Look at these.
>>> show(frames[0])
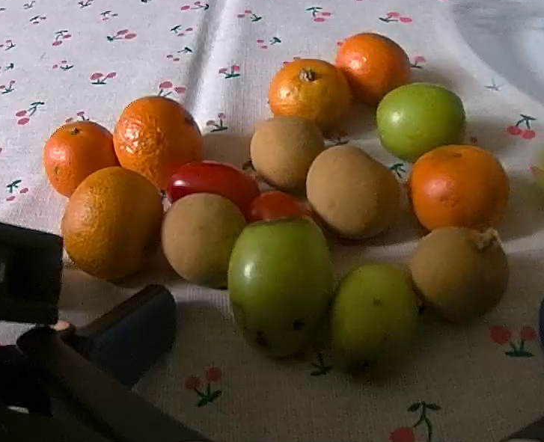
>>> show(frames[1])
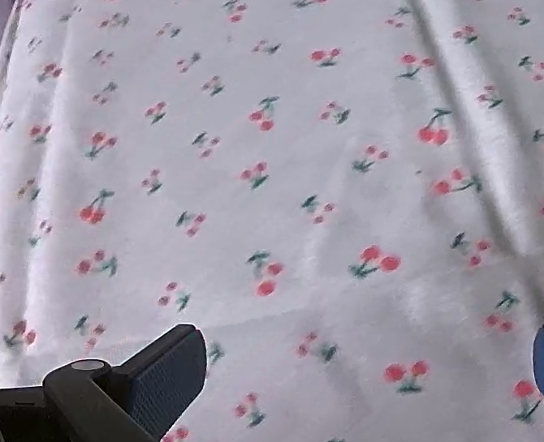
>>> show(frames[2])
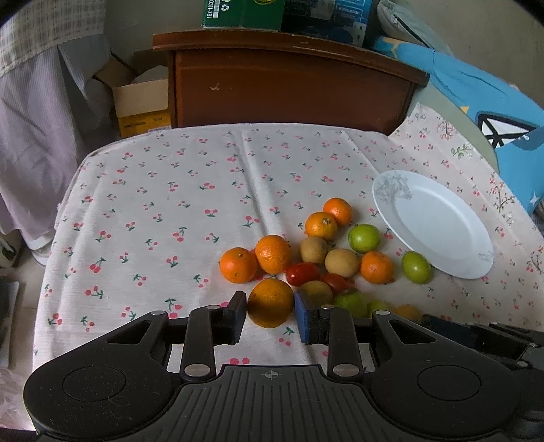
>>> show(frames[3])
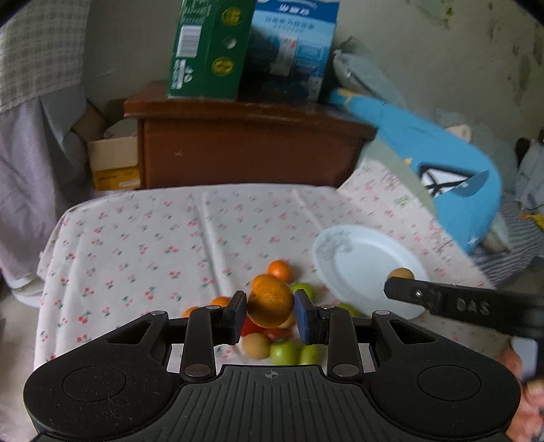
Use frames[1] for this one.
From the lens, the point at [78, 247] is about two hundred sixty-five millimetres away.
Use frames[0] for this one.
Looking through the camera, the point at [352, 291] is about one hundred thirty-nine millimetres away.
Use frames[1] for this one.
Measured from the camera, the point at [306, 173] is two hundred fifty-five millimetres away.
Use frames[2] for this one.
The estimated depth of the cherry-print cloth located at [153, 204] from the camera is two hundred sixty millimetres.
